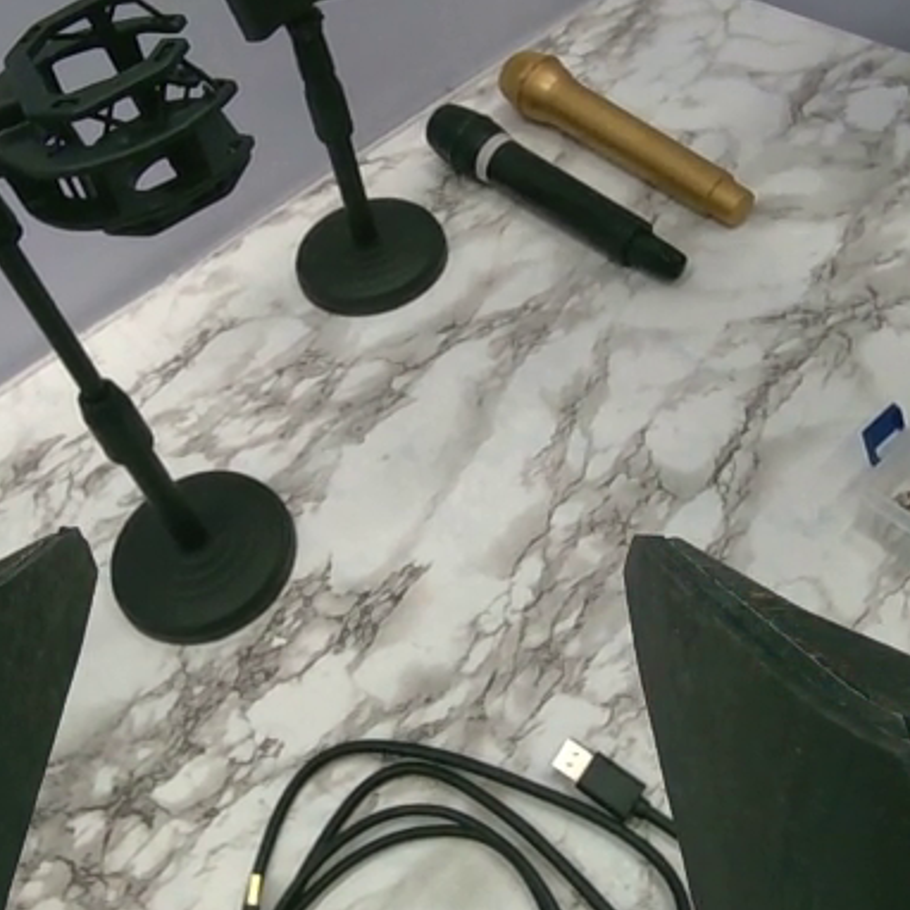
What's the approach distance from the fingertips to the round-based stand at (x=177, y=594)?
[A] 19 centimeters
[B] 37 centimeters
A

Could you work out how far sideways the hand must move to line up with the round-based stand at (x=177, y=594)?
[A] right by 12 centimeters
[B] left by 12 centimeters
B

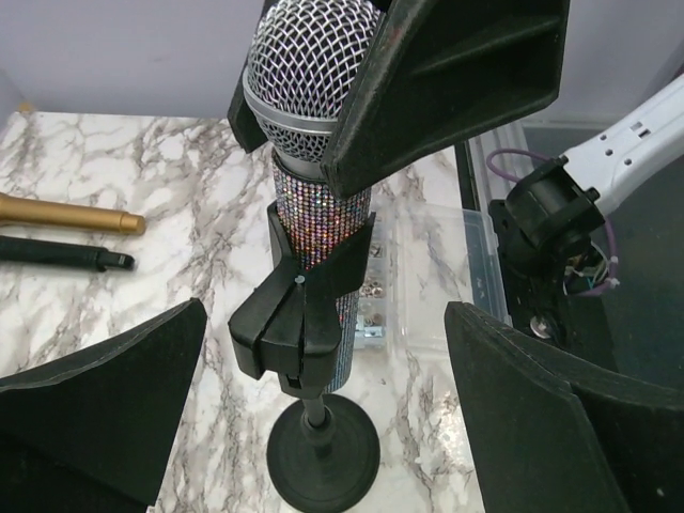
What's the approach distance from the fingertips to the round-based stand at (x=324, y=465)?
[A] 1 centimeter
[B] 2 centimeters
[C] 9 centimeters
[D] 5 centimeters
B

